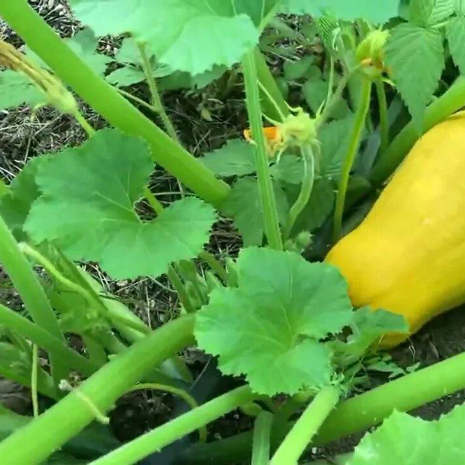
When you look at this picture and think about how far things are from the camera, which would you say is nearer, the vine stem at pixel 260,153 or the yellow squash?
the vine stem

